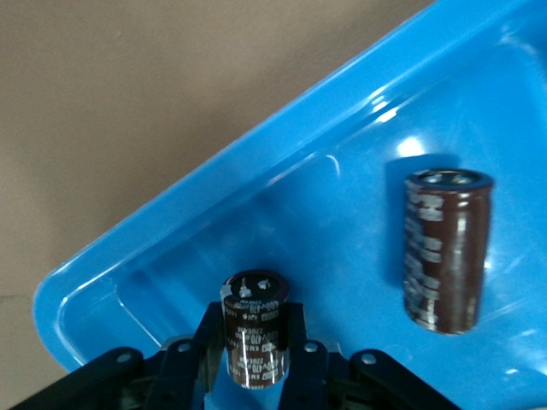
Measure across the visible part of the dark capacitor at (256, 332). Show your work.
True span ≈ 5.3 cm
Endpoints: (253, 270), (259, 388)
Span in the image = √((259 - 253)² + (388 - 270)²) = 118 px
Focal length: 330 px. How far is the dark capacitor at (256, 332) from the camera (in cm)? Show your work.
Distance from the camera = focal length × true span / span in the image = 330 × 5.3 / 118 = 14.8 cm
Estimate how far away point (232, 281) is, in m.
0.15
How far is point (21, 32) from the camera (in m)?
0.14
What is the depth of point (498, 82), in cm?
12.2
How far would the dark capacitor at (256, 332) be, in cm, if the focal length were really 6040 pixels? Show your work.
Distance from the camera = focal length × true span / span in the image = 6040 × 5.3 / 118 = 271.3 cm
